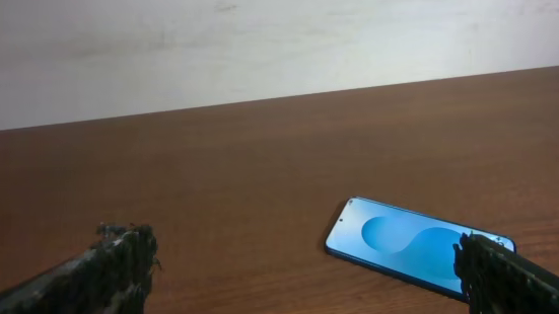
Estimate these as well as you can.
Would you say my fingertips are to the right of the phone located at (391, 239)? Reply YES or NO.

NO

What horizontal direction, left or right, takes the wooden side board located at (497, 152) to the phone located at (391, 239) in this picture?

left

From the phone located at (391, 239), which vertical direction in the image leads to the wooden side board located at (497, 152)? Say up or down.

up

